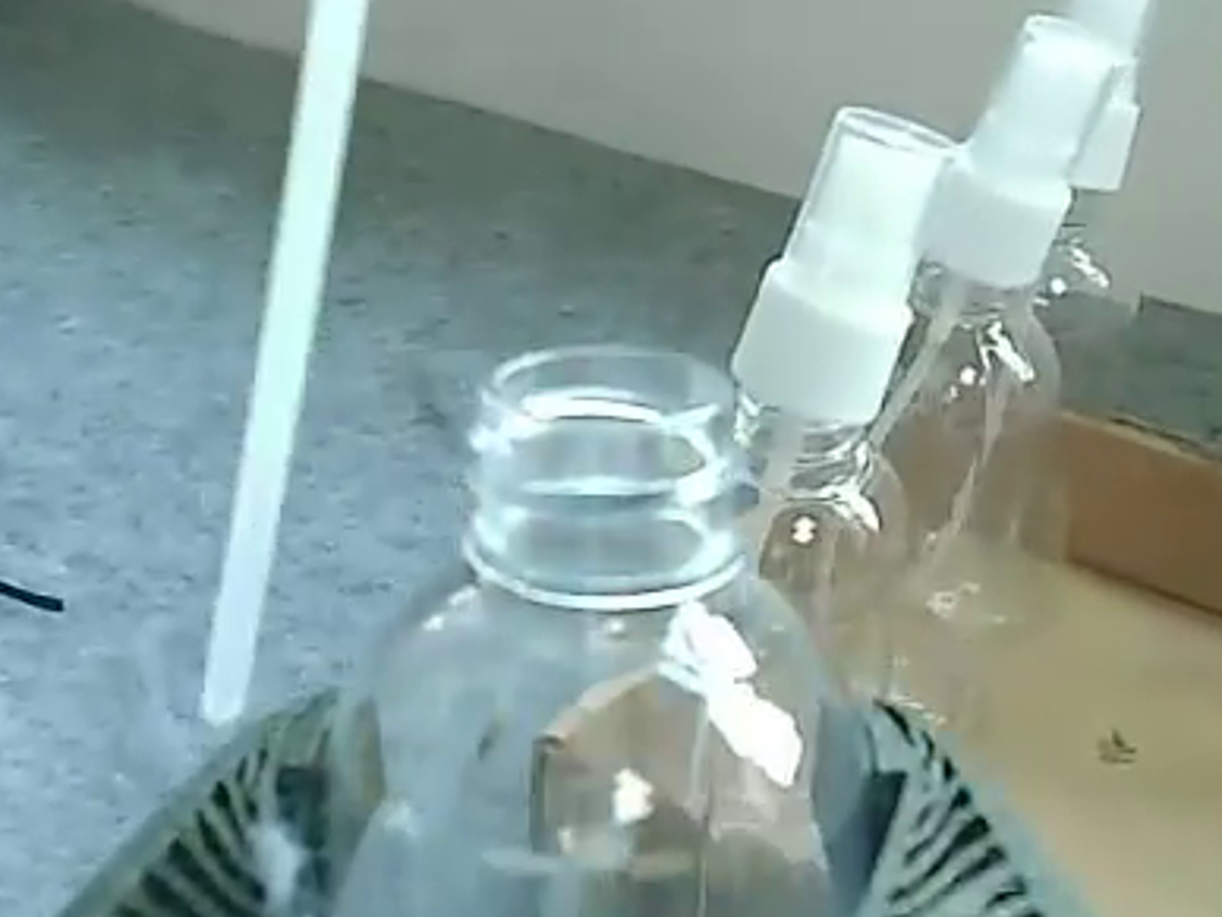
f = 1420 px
Q1. Width of the cap at pixel <829, 319> please. A rough figure will do.
A1. ~2 centimeters

